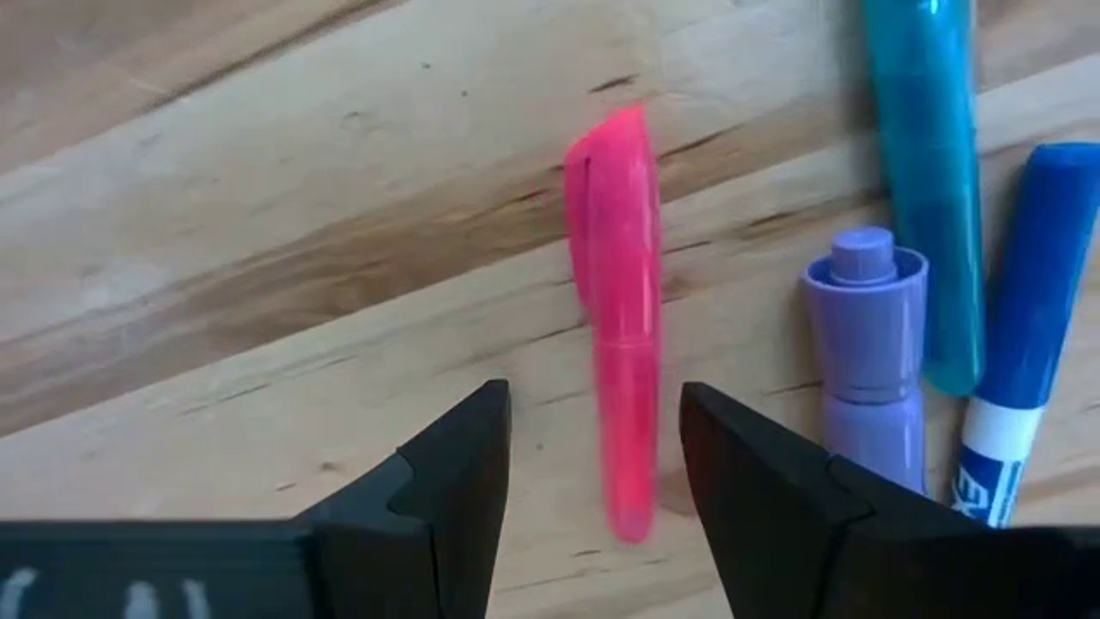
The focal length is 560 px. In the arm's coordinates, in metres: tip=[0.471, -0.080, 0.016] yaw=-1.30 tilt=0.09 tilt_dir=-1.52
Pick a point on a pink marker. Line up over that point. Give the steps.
Pink marker: at (621, 310)
Going straight down, the gripper lands at: (606, 412)
Gap right in the image ≈ 0.000 m
Gap up in the image ≈ 0.024 m
Image right, in the arm's axes = (cos(yaw), sin(yaw)) = (cos(-1.30), sin(-1.30)) = (0.267, -0.964)
Image up, in the arm's axes = (-sin(yaw), cos(yaw)) = (0.964, 0.267)
Move = gap right · image right + gap up · image up = 0.000 · (0.267, -0.964) + 0.024 · (0.964, 0.267) = (0.023, 0.006) m
Goal = tip + move = (0.471, -0.080) + (0.023, 0.006) = (0.494, -0.074) m
Length of the move = √(0.023² + 0.006²) = 0.024 m
Lined up to begin with (within 0.02 m)? 0.024 ≥ 0.02, so no
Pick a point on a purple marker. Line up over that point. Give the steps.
Purple marker: at (861, 372)
Going straight down, the gripper lands at: (606, 412)
Gap right in the image ≈ 0.042 m
Gap up in the image ≈ 0.013 m
Image right, in the arm's axes = (cos(yaw), sin(yaw)) = (cos(-1.30), sin(-1.30)) = (0.267, -0.964)
Image up, in the arm's axes = (-sin(yaw), cos(yaw)) = (0.964, 0.267)
Move = gap right · image right + gap up · image up = 0.042 · (0.267, -0.964) + 0.013 · (0.964, 0.267) = (0.024, -0.037) m
Goal = tip + move = (0.471, -0.080) + (0.024, -0.037) = (0.495, -0.117) m
Length of the move = √(0.024² + (-0.037)²) = 0.044 m
Lined up to begin with (within 0.02 m)? 0.044 ≥ 0.02, so no
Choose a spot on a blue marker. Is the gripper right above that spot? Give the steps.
Blue marker: at (1030, 310)
Going straight down, the gripper lands at: (606, 412)
Gap right in the image ≈ 0.072 m
Gap up in the image ≈ 0.024 m
Image right, in the arm's axes = (cos(yaw), sin(yaw)) = (cos(-1.30), sin(-1.30)) = (0.267, -0.964)
Image up, in the arm's axes = (-sin(yaw), cos(yaw)) = (0.964, 0.267)
Move = gap right · image right + gap up · image up = 0.072 · (0.267, -0.964) + 0.024 · (0.964, 0.267) = (0.042, -0.063) m
Goal = tip + move = (0.471, -0.080) + (0.042, -0.063) = (0.513, -0.143) m
Length of the move = √(0.042² + (-0.063)²) = 0.076 m
Lined up (within 0.02 m)? 0.076 ≥ 0.02, so no
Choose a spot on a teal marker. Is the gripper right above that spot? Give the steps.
Teal marker: at (930, 172)
Going straight down, the gripper lands at: (606, 412)
Gap right in the image ≈ 0.049 m
Gap up in the image ≈ 0.047 m
Image right, in the arm's axes = (cos(yaw), sin(yaw)) = (cos(-1.30), sin(-1.30)) = (0.267, -0.964)
Image up, in the arm's axes = (-sin(yaw), cos(yaw)) = (0.964, 0.267)
Move = gap right · image right + gap up · image up = 0.049 · (0.267, -0.964) + 0.047 · (0.964, 0.267) = (0.058, -0.035) m
Goal = tip + move = (0.471, -0.080) + (0.058, -0.035) = (0.529, -0.115) m
Length of the move = √(0.058² + (-0.035)²) = 0.068 m
Lined up (within 0.02 m)? 0.068 ≥ 0.02, so no
